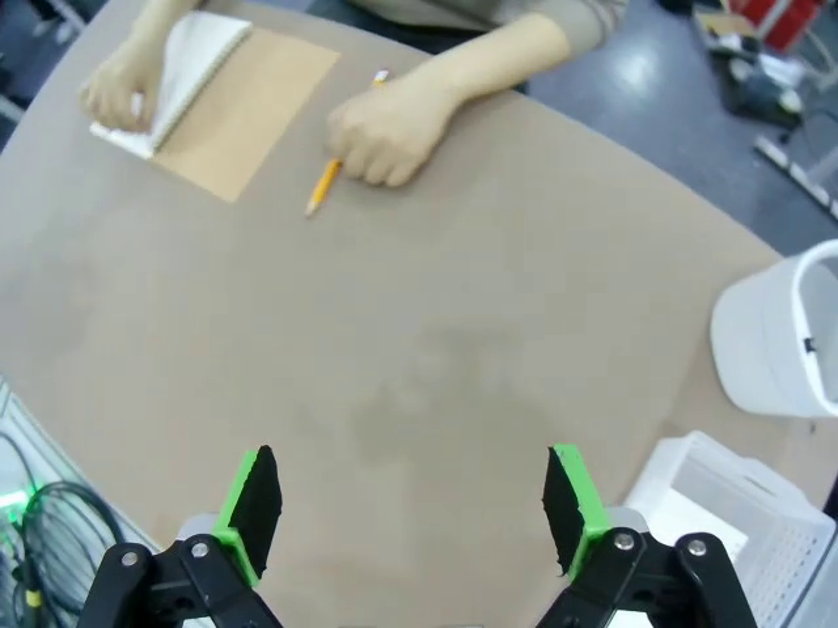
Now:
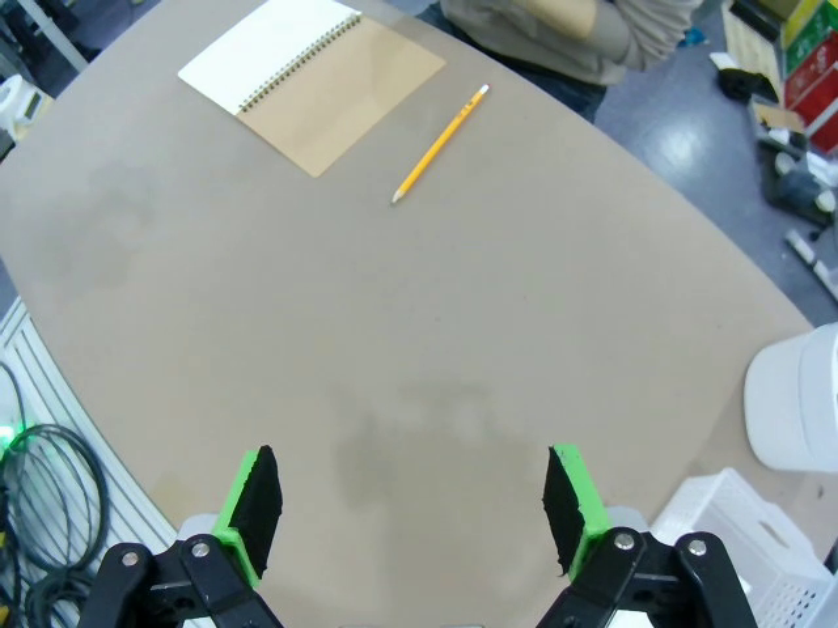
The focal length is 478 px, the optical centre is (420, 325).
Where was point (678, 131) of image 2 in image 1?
[624, 55]
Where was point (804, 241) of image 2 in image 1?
[774, 145]
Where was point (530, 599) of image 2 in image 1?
[518, 580]
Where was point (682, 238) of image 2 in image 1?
[619, 186]
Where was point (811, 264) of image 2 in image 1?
[785, 169]
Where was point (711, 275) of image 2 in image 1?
[656, 219]
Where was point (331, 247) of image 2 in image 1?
[260, 271]
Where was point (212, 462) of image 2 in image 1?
[196, 498]
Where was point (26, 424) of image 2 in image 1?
[36, 486]
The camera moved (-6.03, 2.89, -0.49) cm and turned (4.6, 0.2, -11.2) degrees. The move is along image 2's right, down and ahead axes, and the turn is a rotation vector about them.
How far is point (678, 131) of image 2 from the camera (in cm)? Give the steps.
Same point in image 1: (624, 55)
Lens distortion: too large to triangulate
Depth ≈ 149.2 cm
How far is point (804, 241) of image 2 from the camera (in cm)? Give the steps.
Same point in image 1: (774, 145)
Lens distortion: too large to triangulate
Depth ≈ 139.3 cm
